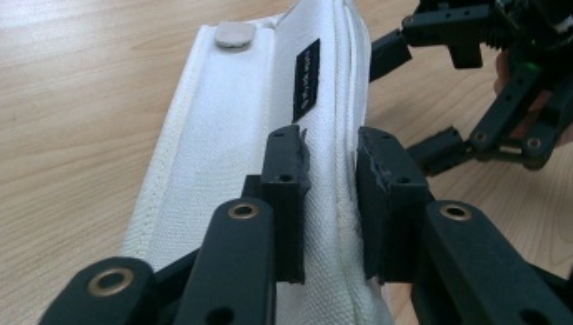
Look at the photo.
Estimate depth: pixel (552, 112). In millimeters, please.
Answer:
The depth is 155 millimeters.
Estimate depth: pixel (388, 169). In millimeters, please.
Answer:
The depth is 87 millimeters.
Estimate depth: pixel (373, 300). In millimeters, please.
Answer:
The depth is 91 millimeters.
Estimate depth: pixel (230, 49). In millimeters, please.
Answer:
The depth is 248 millimeters.
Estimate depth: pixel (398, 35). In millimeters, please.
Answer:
The depth is 219 millimeters.
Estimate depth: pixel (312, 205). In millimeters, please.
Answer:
The depth is 104 millimeters.
